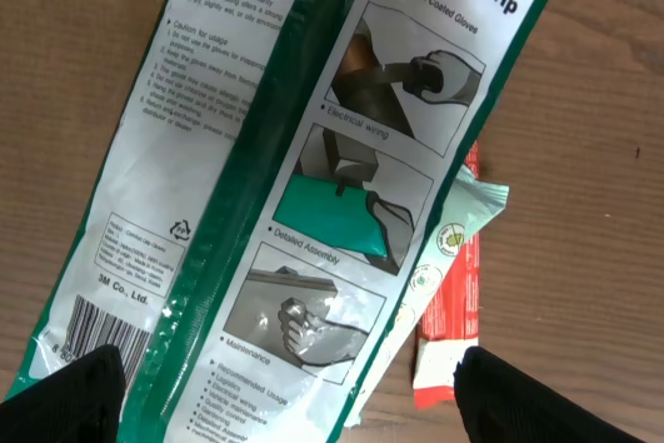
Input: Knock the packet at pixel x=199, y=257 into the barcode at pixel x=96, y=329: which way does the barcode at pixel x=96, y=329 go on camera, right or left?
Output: left
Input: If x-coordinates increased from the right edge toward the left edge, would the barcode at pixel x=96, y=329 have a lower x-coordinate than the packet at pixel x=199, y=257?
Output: no
